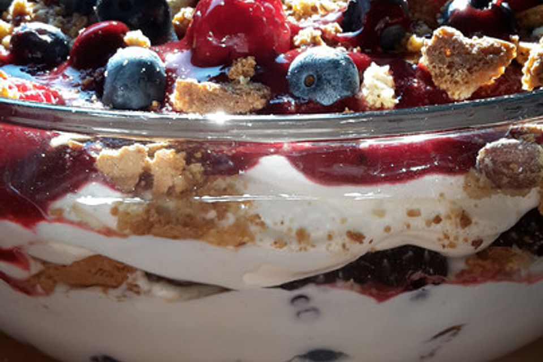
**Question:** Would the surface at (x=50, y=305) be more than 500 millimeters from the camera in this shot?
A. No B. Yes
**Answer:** A

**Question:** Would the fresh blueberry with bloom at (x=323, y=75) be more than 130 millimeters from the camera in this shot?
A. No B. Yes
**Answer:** B

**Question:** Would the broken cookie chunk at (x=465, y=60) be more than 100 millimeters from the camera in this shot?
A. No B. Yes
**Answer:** B

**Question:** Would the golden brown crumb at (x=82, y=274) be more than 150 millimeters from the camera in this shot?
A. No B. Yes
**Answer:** B

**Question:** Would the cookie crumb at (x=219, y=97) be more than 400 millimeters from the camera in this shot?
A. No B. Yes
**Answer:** A

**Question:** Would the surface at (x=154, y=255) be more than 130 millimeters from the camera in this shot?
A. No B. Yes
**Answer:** B

